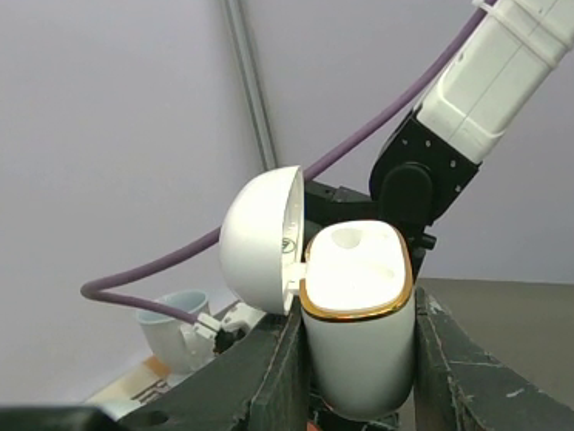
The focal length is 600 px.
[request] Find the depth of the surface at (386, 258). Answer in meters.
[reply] 0.125
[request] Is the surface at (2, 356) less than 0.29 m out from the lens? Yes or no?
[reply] no
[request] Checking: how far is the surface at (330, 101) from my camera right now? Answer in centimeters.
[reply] 95.4
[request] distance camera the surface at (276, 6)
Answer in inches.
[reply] 37.7
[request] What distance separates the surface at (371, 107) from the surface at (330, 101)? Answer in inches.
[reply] 2.9
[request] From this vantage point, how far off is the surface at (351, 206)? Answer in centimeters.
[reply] 41.9
